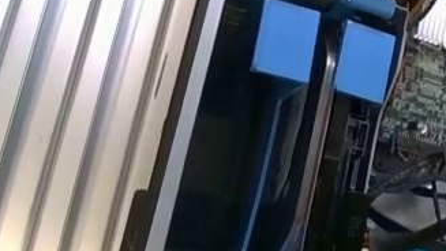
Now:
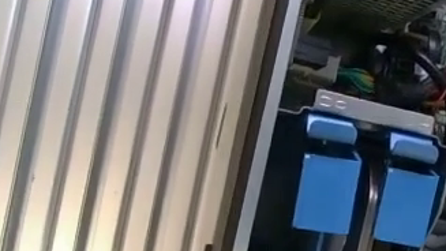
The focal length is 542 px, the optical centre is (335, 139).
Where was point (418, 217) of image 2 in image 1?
[377, 71]
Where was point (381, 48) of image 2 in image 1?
out of view
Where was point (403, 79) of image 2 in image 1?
hidden
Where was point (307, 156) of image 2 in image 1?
out of view
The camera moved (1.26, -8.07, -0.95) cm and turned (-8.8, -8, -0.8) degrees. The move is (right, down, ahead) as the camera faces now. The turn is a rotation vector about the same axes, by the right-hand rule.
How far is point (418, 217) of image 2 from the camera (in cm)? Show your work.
Same point in image 1: (377, 71)
Lens distortion: small
Without the rotation = (377, 71) rotated by (8.8, 8, 0.8) degrees = (459, -17)
Disparity in y = -17 − 217 = -234 px
Pixels from centre = -17 − 139 = -156 px
Depth = (focal length × move down − pixels from centre × move ahead) ÷ disparity = (542 × (-8.07) − (-156) × (-0.95)) ÷ (-234) = (-4373.94 − 148.2) ÷ (-234) = -4522.14 ÷ (-234) = 19.3 cm
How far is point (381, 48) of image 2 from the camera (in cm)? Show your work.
Same point in image 1: out of view, so can't triangulate
Depth by eye ≈ 30.8 cm
